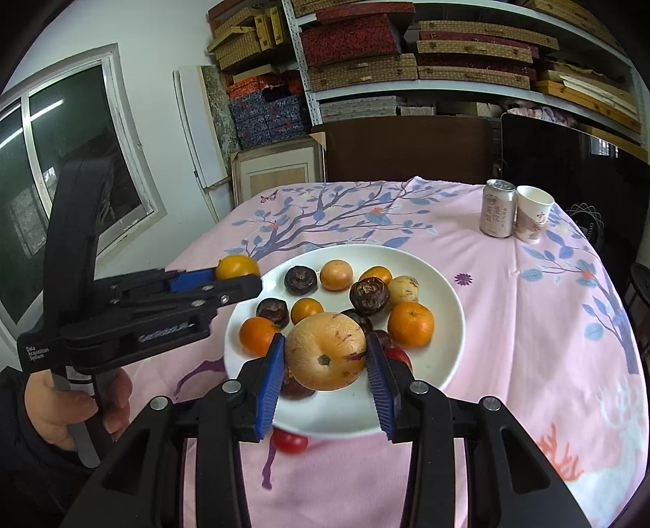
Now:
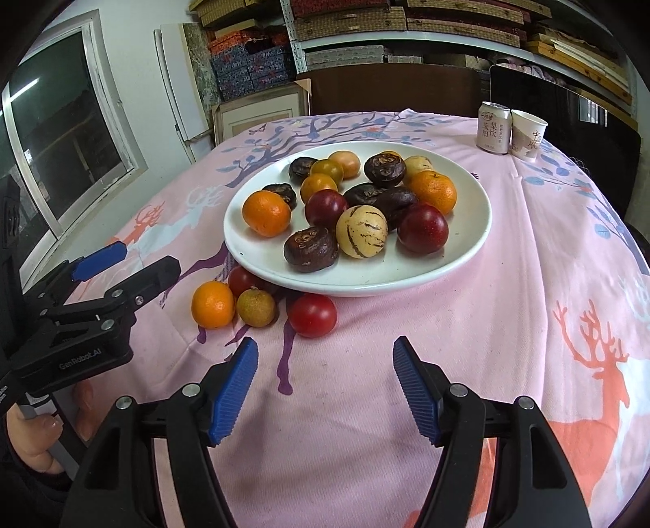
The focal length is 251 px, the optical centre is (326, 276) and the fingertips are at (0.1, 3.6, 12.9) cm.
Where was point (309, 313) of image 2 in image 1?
[286, 439]
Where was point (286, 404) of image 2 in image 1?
[266, 496]
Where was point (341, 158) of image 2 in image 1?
[334, 271]
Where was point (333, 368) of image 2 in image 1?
[302, 477]
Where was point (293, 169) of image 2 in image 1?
[288, 281]
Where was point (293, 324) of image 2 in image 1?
[274, 444]
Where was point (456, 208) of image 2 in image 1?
[433, 337]
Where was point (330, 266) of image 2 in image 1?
[310, 397]
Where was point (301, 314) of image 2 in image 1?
[280, 439]
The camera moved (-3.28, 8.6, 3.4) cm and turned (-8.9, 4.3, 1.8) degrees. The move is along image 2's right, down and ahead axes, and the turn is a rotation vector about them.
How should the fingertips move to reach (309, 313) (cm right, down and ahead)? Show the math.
Same point in image 1: (286, 439)
Lens distortion: too large to triangulate
Depth by eye ~ 15.4 cm
Right of the camera = (x - centre x) * depth / focal length = (309 - 326) * 15.4 / 251 = -1.0 cm
Down from the camera = (y - centre y) * depth / focal length = (313 - 276) * 15.4 / 251 = 2.3 cm
From the fingertips = (right, down, depth) - fingertips = (-1.0, 2.3, 15.4) - (0.1, 3.6, 12.9) = (-1.1, -1.3, 2.5) cm
If I closed now, would that point be between the fingertips? no
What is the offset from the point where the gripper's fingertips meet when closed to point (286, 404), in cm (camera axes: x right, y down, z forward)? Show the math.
Same point in image 1: (266, 496)
Lens distortion: too large to triangulate
Depth by eye ~ 13.7 cm
Right of the camera ~ -2.4 cm
Down from the camera ~ 7.7 cm
From the fingertips = (right, down, depth) - fingertips = (-2.4, 7.7, 13.7) - (0.1, 3.6, 12.9) = (-2.5, 4.1, 0.8) cm
If I closed now, would that point be between the fingertips? no
